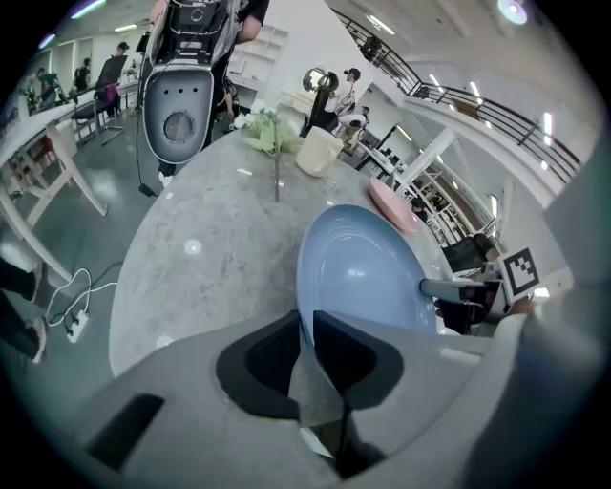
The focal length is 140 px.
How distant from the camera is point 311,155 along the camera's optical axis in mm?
291

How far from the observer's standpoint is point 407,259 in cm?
19.1

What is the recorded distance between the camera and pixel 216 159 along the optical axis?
21.3cm

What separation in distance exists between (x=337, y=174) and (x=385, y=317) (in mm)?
411

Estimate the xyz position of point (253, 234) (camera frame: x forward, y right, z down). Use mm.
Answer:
(177, -66, -7)

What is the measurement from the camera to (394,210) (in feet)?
1.693

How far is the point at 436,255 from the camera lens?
56.8 cm

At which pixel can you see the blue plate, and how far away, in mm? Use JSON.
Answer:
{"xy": [364, 266], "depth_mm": 169}

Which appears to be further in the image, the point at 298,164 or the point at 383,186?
the point at 383,186

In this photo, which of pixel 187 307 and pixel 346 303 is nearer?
pixel 187 307

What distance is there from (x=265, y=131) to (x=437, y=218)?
12.807 ft

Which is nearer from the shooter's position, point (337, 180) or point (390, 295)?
point (390, 295)

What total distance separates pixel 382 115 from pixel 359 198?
6627 millimetres

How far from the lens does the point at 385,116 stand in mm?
4132

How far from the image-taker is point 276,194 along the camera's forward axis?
0.779ft

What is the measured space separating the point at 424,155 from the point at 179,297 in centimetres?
433.7

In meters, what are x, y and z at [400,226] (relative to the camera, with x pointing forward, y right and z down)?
(0.417, 0.308, -0.044)

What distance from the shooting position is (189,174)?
17.2 cm
